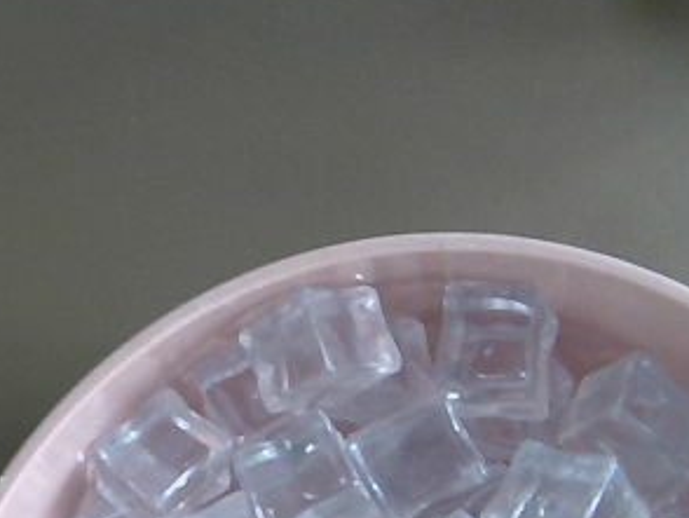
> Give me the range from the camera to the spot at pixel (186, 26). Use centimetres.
30.3 centimetres
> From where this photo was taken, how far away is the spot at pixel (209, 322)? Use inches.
8.2 inches
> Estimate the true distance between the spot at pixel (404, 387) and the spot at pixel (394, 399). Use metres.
0.003 metres
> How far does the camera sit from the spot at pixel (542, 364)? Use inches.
9.5 inches
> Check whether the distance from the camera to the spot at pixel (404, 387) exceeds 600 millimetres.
no
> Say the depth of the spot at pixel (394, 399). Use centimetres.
23.9 centimetres
